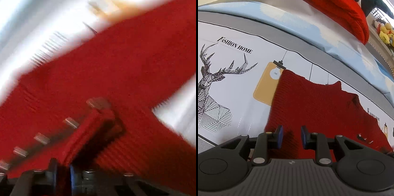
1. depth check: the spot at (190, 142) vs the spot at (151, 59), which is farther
the spot at (151, 59)
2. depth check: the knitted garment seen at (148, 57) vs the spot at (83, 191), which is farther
the knitted garment seen at (148, 57)
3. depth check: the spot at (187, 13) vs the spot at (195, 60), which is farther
the spot at (187, 13)
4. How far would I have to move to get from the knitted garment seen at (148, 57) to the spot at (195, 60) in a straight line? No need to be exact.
roughly 6 centimeters
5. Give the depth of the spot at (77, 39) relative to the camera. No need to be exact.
roughly 29 centimeters
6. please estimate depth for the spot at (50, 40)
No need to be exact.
roughly 31 centimeters
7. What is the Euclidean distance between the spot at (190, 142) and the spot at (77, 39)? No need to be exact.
roughly 23 centimeters
